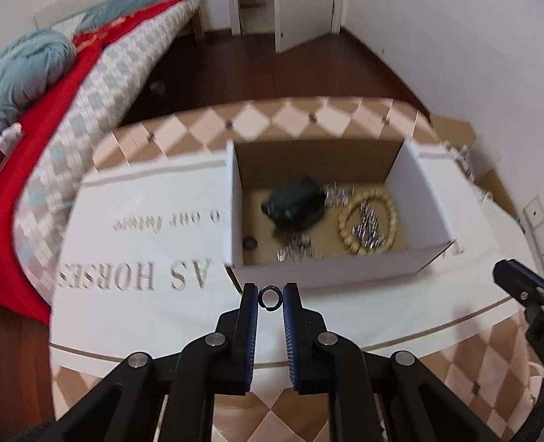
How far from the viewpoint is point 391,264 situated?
0.19m

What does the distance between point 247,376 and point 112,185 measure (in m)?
0.33

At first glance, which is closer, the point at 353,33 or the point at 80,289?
the point at 80,289

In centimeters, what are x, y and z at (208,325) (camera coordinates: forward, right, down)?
(20.9, -5.7, 9.5)

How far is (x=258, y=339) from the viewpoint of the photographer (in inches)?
7.97

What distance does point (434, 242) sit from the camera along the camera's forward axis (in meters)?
0.19

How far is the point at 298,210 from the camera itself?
230 millimetres

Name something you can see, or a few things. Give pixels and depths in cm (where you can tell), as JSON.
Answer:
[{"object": "box", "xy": [333, 270], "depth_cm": 18.3}, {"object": "table", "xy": [143, 322], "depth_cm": 20.7}, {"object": "ring", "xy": [269, 299]}]

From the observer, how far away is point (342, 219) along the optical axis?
0.839 ft

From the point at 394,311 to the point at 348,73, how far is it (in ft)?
5.02

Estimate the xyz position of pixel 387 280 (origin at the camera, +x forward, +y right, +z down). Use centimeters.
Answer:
(22.6, 11.4, 5.8)

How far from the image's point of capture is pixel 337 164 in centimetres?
25.9

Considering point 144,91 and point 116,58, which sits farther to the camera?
point 144,91

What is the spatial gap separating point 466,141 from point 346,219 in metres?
0.82

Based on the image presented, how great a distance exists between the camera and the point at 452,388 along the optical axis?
0.529ft

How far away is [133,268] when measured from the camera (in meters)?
0.23

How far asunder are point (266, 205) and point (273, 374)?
0.479 feet

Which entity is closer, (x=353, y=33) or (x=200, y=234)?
(x=200, y=234)
